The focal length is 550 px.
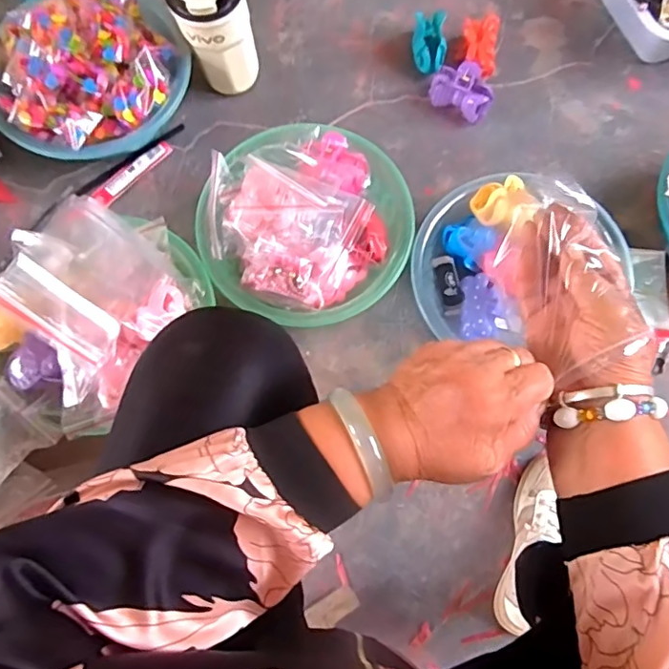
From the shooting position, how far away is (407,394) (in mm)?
324

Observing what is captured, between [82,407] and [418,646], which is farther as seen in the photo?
[418,646]

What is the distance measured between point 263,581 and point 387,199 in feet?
1.523

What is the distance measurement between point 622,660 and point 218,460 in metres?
0.236

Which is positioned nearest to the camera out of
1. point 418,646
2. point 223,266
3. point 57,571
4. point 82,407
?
point 57,571

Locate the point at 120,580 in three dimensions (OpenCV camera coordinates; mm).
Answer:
(-107, 125, 280)

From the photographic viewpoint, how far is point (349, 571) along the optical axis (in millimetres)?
762

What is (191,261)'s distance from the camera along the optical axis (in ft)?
2.051

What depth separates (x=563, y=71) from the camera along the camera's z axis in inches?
29.50

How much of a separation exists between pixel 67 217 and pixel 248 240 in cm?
20.4

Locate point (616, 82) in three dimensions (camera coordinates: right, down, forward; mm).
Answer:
(391, -346, 744)

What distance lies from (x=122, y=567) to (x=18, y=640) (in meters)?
0.052

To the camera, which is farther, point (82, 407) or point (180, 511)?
point (82, 407)

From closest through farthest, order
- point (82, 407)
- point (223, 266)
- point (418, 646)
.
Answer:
point (82, 407) → point (223, 266) → point (418, 646)

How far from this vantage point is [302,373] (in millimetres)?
410

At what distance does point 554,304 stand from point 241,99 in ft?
1.880

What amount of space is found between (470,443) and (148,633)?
0.632 ft

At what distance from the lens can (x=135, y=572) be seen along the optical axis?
0.280 m

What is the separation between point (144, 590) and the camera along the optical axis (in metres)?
0.280

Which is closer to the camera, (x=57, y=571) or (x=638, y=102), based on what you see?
(x=57, y=571)

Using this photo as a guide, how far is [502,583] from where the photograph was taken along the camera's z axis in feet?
2.379

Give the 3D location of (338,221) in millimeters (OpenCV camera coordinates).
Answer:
(6, -120, 595)

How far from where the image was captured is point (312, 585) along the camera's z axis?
2.453 feet
